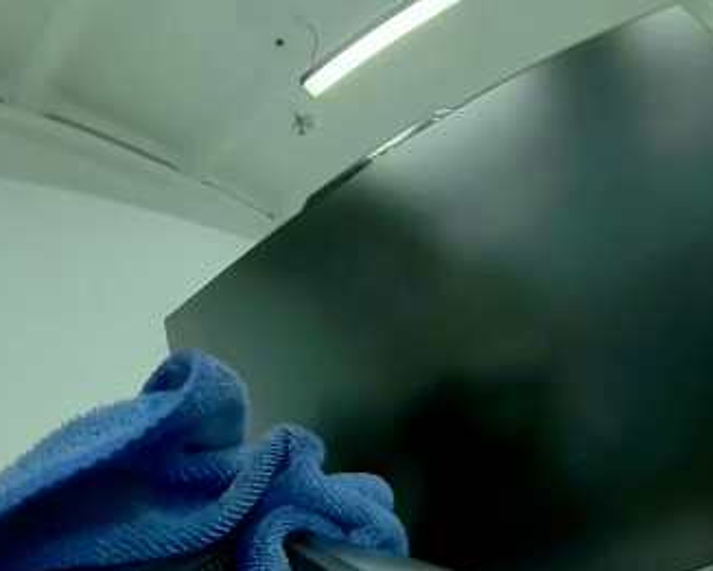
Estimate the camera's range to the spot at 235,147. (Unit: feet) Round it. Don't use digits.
nine feet
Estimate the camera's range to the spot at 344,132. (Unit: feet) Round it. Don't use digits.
eleven feet
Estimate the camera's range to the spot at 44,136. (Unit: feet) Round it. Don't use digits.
five feet
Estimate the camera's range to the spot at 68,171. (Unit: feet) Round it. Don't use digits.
six feet
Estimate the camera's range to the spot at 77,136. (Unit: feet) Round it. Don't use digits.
six feet
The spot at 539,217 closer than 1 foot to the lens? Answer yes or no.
yes
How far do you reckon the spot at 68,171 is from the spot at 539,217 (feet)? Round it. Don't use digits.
nine feet
